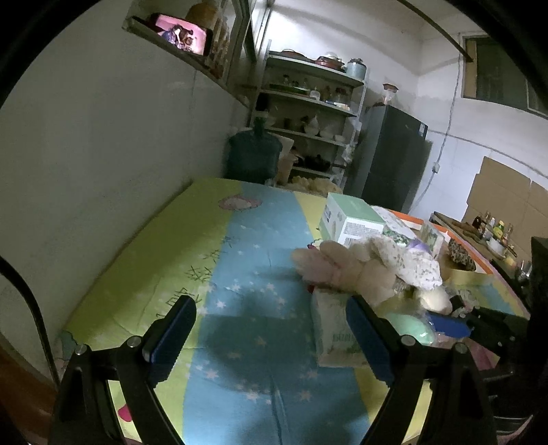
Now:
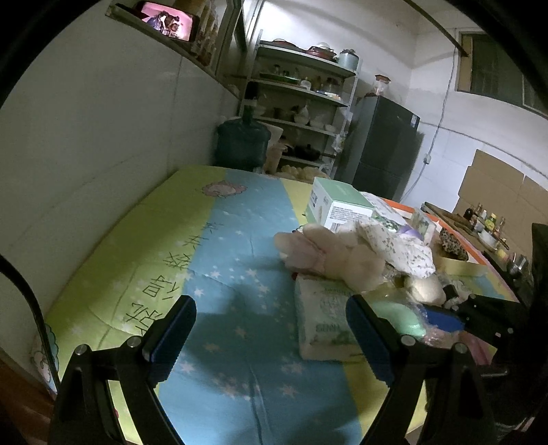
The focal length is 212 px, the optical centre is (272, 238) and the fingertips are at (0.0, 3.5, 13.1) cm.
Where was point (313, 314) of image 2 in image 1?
[330, 325]
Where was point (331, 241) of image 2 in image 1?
[345, 257]
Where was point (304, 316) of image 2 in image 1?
[321, 328]
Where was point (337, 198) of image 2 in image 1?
[350, 214]
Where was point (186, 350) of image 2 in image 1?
[209, 358]
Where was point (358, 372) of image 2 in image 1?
[368, 377]
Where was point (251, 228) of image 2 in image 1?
[267, 242]
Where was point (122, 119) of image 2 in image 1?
[140, 132]
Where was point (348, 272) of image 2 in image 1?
[361, 285]
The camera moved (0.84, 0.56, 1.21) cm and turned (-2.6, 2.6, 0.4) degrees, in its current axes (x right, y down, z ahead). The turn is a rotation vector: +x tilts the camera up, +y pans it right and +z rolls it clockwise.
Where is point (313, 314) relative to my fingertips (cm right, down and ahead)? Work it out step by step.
Match in image 1: (330, 325)
Lens distortion: small
Without the rotation = (330, 325) rotated by (2.6, -2.6, -0.4) degrees = (319, 313)
Disparity in x = 319 - 313 = 6 px, too small to triangulate
Depth by eye ≈ 14.3 cm
Right of the camera ≈ 3.0 cm
Down from the camera ≈ 5.4 cm
From the fingertips = (right, down, depth) - fingertips = (3.0, 5.4, 14.3) - (0.0, 3.5, 13.1) = (3.0, 1.9, 1.2) cm
Between the fingers? no
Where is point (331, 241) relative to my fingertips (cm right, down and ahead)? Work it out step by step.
Match in image 1: (345, 257)
Lens distortion: small
Without the rotation = (345, 257) rotated by (2.6, -2.6, -0.4) degrees = (334, 247)
Disparity in y = 247 - 241 = 6 px, too small to triangulate
Depth by eye ≈ 17.0 cm
Right of the camera ≈ 4.9 cm
Down from the camera ≈ 0.3 cm
From the fingertips = (right, down, depth) - fingertips = (4.9, 0.3, 17.0) - (0.0, 3.5, 13.1) = (4.9, -3.2, 3.9) cm
Between the fingers? no
